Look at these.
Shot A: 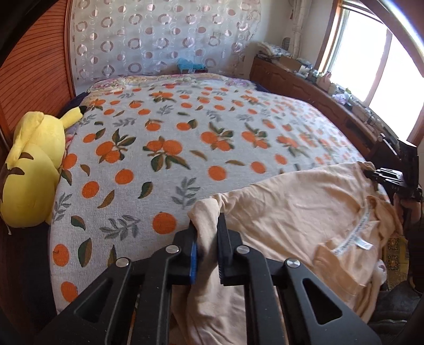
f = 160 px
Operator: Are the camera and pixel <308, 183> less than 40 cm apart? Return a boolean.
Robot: true
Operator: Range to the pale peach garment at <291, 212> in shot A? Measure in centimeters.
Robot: 14.8 cm
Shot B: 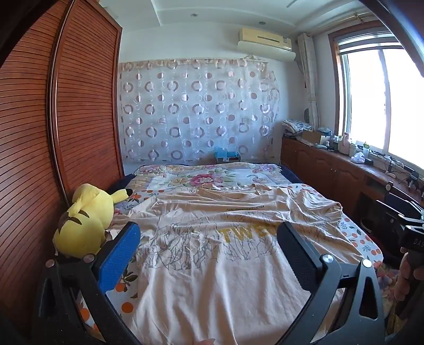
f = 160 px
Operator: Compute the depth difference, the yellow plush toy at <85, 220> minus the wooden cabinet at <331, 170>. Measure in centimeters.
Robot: -80.6 cm
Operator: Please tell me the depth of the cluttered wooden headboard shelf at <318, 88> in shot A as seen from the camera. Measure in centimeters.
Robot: 118.1 cm
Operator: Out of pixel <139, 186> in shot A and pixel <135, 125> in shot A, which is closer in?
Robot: pixel <139, 186> in shot A
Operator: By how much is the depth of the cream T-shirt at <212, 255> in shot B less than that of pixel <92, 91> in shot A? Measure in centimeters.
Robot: 45.6 cm
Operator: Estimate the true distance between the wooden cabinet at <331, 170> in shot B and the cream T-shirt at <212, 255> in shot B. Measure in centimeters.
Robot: 159.3 cm
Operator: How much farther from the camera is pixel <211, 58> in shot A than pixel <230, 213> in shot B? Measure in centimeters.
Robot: 118.8 cm
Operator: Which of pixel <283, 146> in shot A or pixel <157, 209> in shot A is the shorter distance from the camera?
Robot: pixel <157, 209> in shot A
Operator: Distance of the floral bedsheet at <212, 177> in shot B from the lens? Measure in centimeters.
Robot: 128.4 cm
